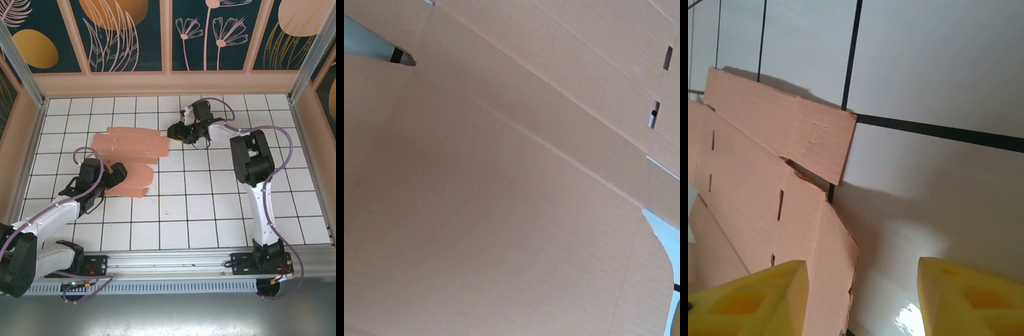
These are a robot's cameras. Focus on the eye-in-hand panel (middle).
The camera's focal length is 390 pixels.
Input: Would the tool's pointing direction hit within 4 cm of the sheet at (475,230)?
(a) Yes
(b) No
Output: a
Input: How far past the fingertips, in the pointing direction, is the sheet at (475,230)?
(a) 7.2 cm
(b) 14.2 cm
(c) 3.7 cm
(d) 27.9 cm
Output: a
